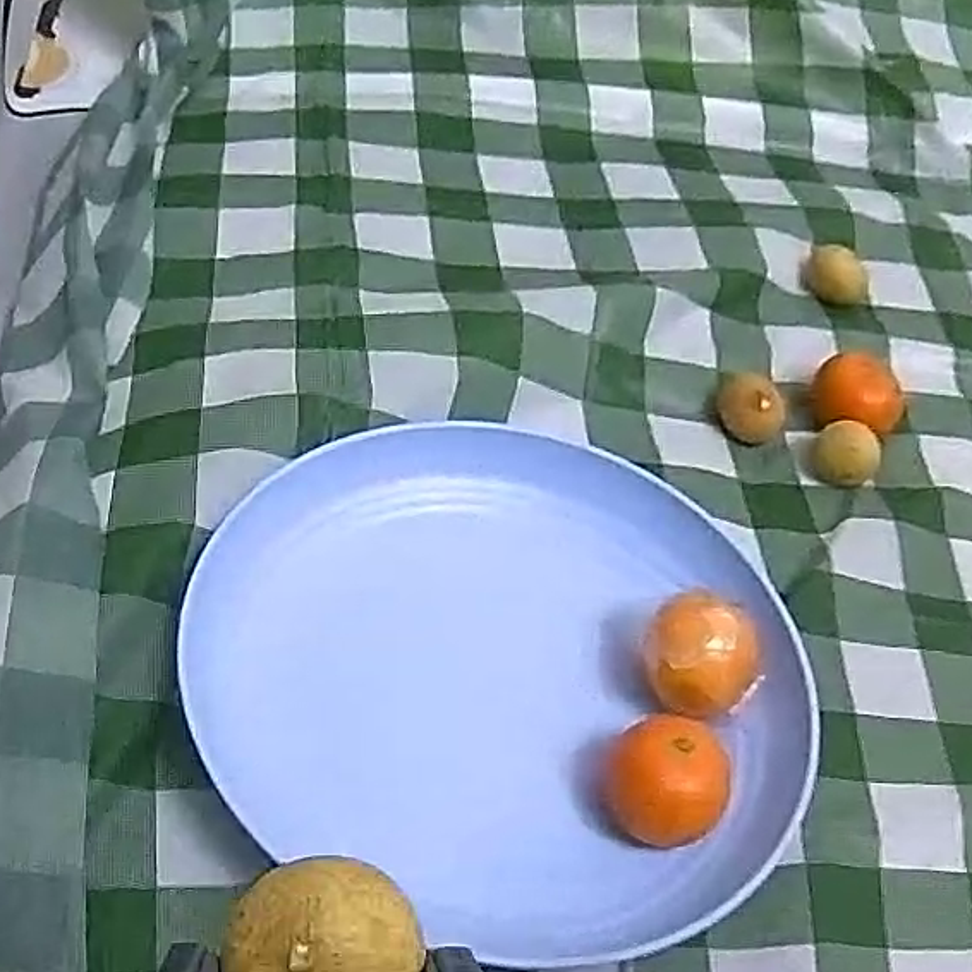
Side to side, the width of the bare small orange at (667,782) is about 4 centimetres.
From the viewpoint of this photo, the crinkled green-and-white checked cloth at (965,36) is 62 centimetres away.
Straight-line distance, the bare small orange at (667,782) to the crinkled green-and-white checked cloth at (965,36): 55 centimetres.
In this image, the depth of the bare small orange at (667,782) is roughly 36 centimetres.
